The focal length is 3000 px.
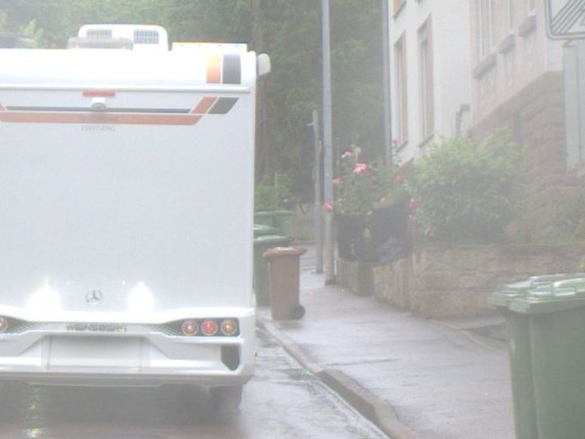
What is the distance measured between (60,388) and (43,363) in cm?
22

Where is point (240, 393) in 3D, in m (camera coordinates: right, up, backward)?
(-0.35, -1.19, -20.47)

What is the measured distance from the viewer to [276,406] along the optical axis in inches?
813

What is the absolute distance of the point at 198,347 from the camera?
66.7ft

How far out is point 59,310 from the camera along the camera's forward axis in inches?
802

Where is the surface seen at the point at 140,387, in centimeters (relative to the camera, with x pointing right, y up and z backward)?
(-104, -114, -2037)

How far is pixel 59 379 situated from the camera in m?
20.3

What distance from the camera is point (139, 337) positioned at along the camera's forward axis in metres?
20.3

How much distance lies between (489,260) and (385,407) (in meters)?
14.8

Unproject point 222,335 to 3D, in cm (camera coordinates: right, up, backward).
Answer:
(-48, -78, -2032)

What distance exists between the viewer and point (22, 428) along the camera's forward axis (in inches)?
805

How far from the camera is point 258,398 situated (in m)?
21.1

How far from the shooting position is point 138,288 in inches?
803

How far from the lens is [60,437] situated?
20.3 meters
